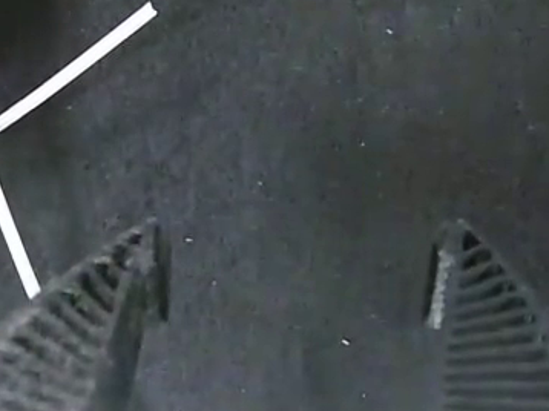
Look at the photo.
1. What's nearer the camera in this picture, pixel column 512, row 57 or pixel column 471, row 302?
pixel column 471, row 302
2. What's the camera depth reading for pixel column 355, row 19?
~18.0 cm
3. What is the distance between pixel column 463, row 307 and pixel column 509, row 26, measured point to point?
~10.1 cm
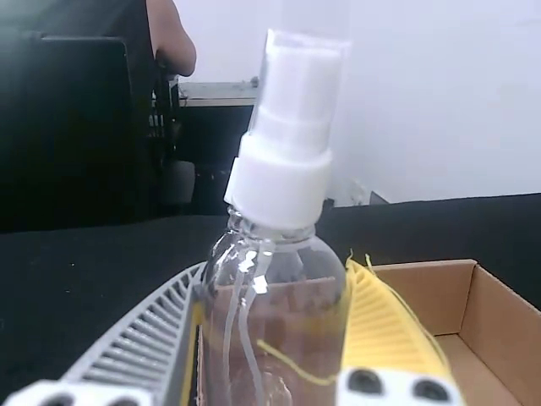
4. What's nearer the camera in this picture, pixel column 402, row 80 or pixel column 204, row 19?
pixel column 402, row 80
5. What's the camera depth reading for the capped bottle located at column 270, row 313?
~10.2 cm
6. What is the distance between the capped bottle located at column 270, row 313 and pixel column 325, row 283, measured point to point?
~1.7 cm
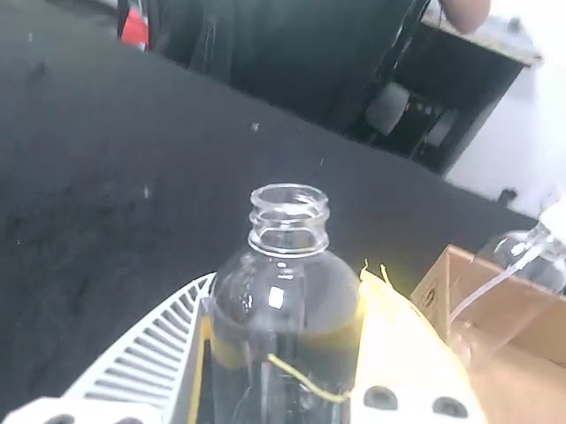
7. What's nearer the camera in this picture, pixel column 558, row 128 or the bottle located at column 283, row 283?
the bottle located at column 283, row 283
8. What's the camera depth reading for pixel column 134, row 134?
~34.2 cm
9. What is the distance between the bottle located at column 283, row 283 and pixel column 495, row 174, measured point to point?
~166.1 cm
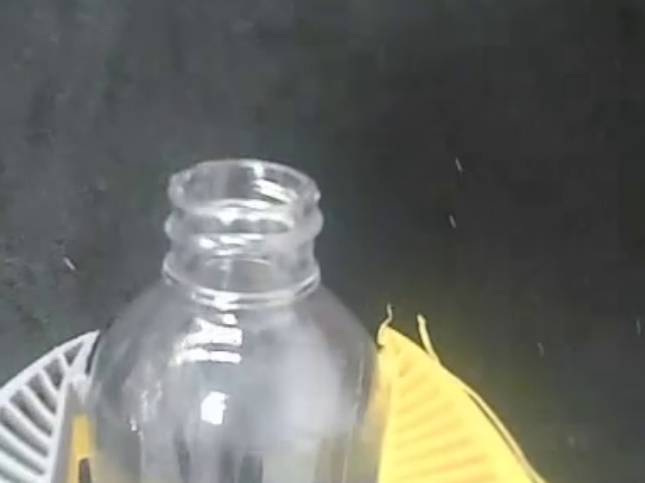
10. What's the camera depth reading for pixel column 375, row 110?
~16.5 cm
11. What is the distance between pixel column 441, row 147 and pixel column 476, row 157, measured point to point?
~0.8 cm
